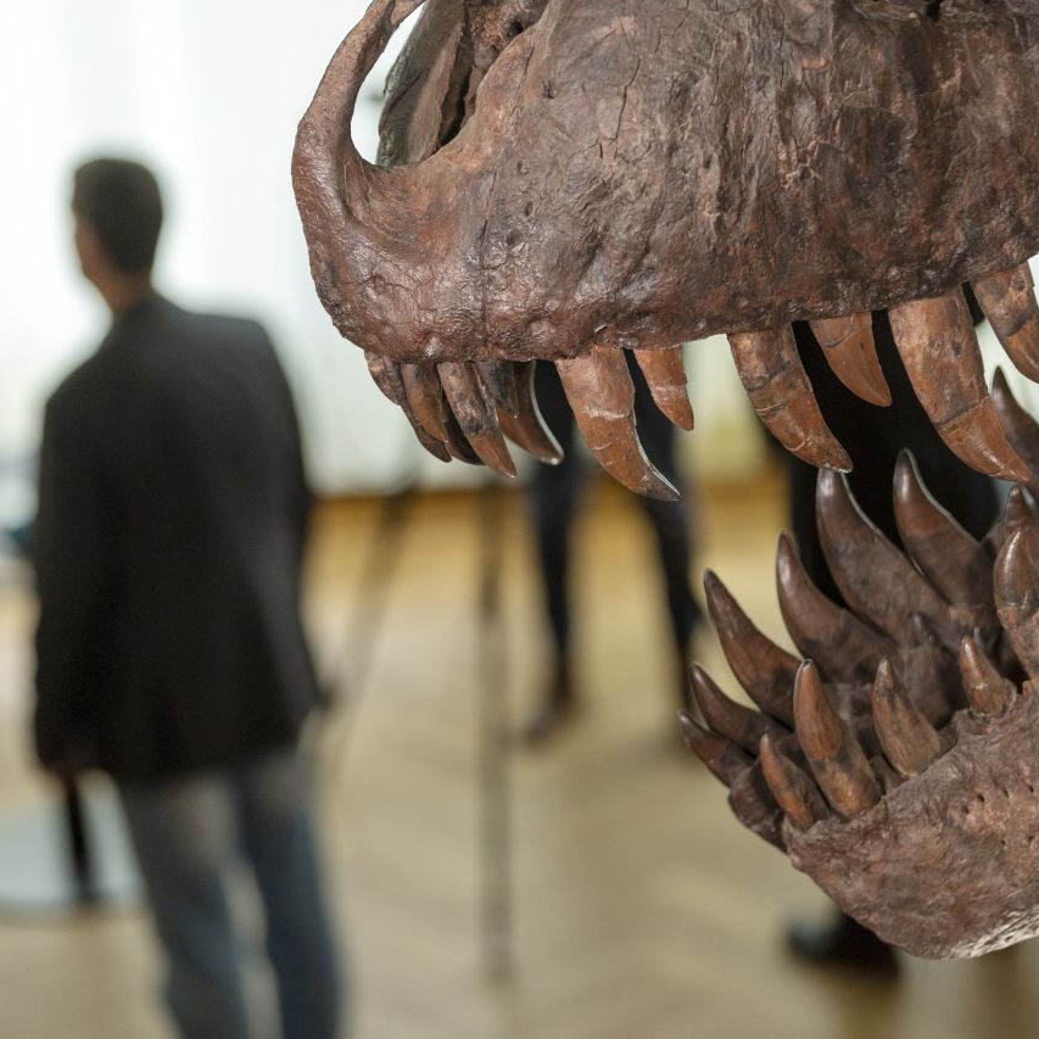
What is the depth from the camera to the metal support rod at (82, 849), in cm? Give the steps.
Edge pixels: (70, 777), (87, 907)
True span across the line of sight ≈ 30.5 cm
Span in the image = √((87 - 70)² + (907 - 777)²) = 131 px
Focal length ≈ 1780 px
Depth = focal length × true span / span in the image = 1780 × 30.5 / 131 = 414.4 cm
